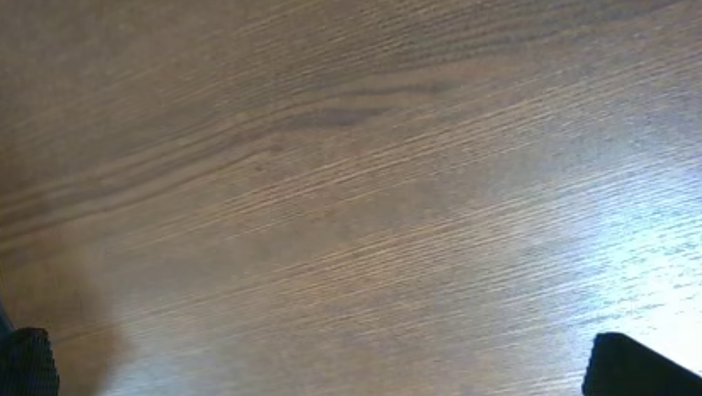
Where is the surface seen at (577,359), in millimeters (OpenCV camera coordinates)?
(129, 92, 330)

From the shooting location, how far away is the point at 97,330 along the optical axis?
0.357 m

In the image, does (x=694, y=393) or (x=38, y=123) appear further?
(x=38, y=123)

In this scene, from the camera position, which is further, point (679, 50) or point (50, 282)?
point (50, 282)

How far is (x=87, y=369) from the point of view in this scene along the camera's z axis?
36.7 cm

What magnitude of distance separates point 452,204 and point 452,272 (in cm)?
4.1

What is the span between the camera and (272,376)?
354 millimetres

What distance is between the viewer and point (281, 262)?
1.082ft

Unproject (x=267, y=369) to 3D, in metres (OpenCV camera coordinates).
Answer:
(-0.053, 0.108, 0.353)

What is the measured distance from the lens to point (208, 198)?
1.057ft

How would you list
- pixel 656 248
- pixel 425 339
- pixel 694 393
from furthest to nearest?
pixel 425 339
pixel 656 248
pixel 694 393

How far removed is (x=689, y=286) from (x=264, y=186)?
239 mm

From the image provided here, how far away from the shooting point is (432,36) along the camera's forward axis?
284mm

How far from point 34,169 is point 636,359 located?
0.341 metres

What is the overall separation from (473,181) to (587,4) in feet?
0.345

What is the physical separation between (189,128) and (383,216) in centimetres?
12.2

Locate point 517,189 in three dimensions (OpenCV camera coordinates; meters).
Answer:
(0.089, -0.005, 0.304)

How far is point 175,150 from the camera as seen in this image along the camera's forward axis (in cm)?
31.5

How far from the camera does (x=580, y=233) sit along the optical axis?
0.308m

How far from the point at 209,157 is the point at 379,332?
14.5 cm

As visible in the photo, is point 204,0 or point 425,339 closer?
point 204,0

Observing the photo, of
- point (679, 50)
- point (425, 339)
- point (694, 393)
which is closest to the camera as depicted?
point (694, 393)

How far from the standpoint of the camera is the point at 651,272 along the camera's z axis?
31.1cm
